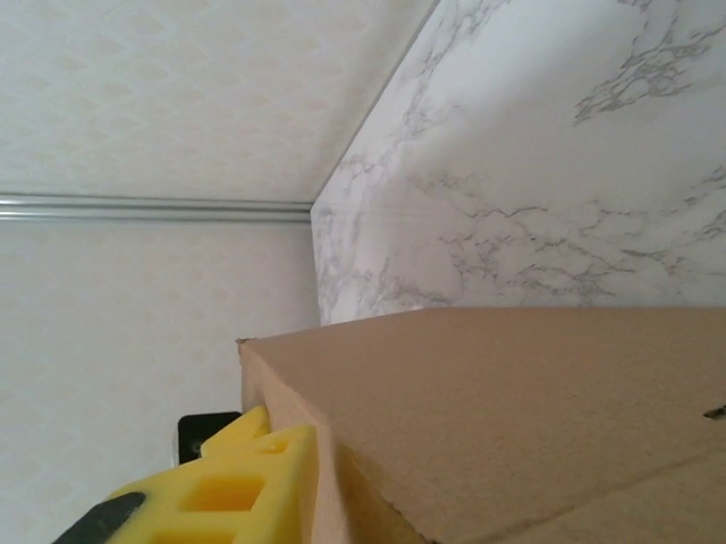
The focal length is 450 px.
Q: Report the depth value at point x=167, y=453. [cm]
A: Looks like 65.9 cm.
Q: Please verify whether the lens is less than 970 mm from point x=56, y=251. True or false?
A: true
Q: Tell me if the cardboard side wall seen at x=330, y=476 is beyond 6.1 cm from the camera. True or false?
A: true
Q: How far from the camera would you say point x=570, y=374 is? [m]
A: Close to 0.117 m.
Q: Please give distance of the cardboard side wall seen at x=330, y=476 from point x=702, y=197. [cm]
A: Roughly 18.3 cm.
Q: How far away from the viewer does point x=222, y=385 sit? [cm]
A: Roughly 71.1 cm.
